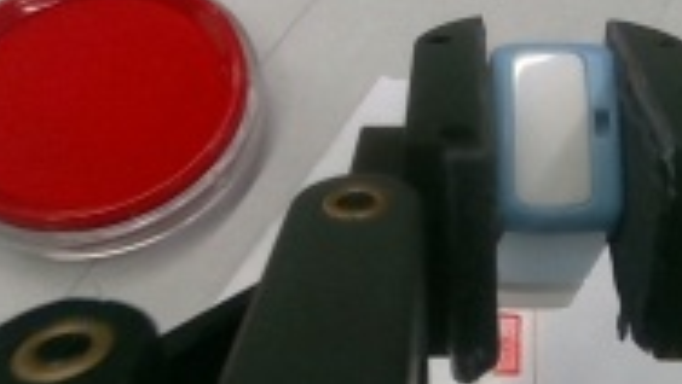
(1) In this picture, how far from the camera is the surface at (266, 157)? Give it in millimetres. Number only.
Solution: 207
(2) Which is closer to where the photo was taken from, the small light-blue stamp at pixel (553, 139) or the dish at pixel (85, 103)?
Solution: small light-blue stamp
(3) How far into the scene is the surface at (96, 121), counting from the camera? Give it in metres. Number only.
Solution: 0.201
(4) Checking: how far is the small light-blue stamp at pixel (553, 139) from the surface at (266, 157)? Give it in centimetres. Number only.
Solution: 11.8
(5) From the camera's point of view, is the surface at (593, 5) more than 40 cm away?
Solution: no
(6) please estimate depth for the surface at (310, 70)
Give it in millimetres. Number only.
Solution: 220
